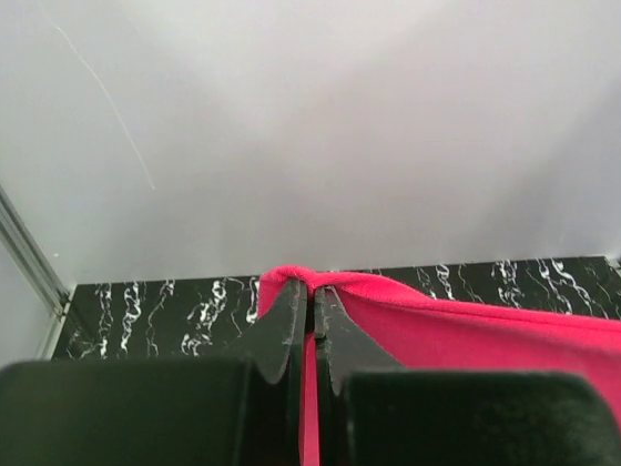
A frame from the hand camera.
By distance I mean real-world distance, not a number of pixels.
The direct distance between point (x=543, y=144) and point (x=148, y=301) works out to 74.9 cm.
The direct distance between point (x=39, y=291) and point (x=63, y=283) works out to 5.1 cm.
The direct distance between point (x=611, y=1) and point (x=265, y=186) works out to 53.8 cm.
